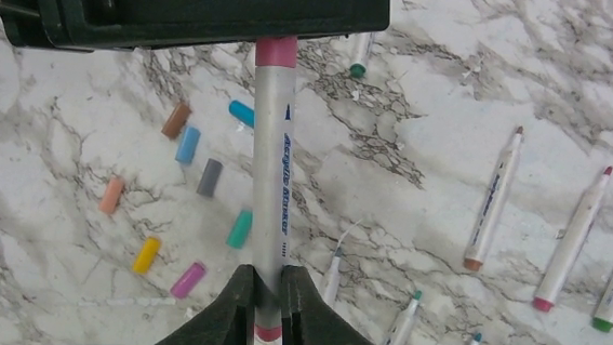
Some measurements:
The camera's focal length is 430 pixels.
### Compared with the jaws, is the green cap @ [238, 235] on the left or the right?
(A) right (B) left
B

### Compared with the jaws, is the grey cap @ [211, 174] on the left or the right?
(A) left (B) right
A

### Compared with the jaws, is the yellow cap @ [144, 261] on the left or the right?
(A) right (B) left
B

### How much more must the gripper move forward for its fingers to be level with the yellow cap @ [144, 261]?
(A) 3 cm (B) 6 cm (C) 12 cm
C

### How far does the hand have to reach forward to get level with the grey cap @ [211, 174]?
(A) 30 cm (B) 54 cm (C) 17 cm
C

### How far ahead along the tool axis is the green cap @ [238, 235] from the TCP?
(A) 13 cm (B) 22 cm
A

